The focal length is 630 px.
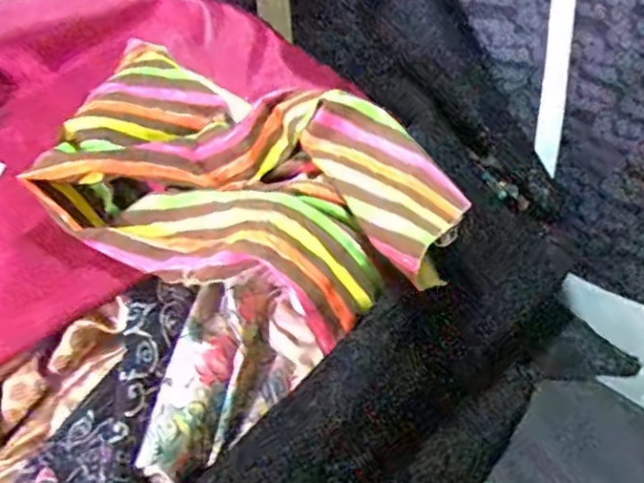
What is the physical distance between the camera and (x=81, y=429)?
1.778 feet

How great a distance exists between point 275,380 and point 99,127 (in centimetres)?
27.9

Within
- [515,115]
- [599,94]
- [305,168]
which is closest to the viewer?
[305,168]

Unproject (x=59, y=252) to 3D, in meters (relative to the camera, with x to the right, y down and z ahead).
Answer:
(-0.233, 0.010, 0.559)

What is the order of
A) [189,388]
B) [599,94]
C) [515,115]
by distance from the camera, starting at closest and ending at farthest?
[189,388] → [599,94] → [515,115]

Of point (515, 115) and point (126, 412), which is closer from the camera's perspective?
point (126, 412)

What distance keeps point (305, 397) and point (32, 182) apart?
29.7 cm

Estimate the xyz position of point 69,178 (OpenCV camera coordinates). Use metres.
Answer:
(-0.214, -0.054, 0.533)

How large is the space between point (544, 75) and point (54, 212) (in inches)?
22.61

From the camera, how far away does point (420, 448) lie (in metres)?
0.55

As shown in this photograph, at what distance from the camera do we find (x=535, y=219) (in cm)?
79.8

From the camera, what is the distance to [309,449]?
0.52 meters

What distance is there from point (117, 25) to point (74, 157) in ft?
0.76

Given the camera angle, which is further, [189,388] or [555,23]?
[555,23]

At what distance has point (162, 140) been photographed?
0.59 meters

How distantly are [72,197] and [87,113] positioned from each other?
78 mm

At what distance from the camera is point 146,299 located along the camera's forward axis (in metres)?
0.55

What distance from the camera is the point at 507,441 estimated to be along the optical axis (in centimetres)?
58.7

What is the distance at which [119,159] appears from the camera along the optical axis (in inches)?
20.95

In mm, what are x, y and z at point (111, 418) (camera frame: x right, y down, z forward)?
(-180, 151, 537)

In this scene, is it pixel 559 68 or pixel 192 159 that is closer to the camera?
pixel 192 159

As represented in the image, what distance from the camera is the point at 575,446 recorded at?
573 mm

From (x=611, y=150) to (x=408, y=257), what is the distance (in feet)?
1.29
